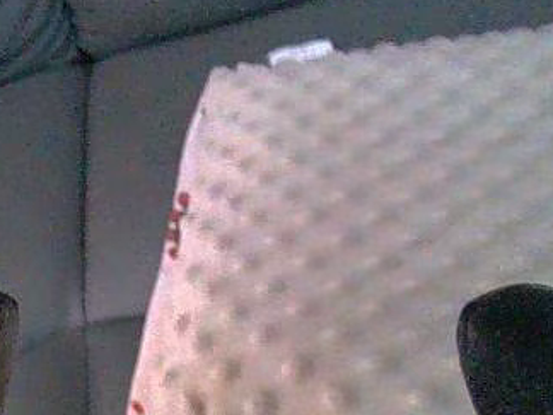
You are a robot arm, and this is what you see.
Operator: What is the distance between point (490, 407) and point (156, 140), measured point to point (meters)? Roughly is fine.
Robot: 0.41
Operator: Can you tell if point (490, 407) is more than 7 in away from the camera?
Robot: No.
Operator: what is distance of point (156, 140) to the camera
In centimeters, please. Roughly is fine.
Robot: 48
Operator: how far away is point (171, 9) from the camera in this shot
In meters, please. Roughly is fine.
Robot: 0.57
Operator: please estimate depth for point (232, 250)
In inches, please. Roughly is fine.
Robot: 12
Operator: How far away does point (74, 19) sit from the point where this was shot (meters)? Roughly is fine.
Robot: 0.58
